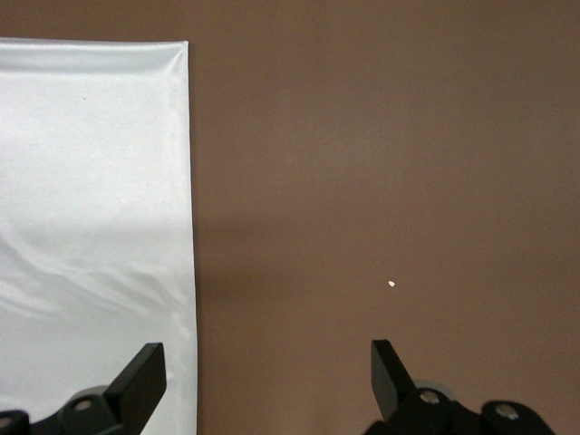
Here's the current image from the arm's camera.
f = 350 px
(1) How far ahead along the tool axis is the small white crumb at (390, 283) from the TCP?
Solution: 15 in
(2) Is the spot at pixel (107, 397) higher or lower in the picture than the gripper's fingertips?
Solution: Lower
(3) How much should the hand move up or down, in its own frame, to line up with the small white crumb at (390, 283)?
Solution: Down: 3 in
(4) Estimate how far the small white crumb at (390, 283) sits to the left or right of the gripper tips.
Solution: Right: 7 in
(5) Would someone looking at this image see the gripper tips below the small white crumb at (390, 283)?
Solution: Yes
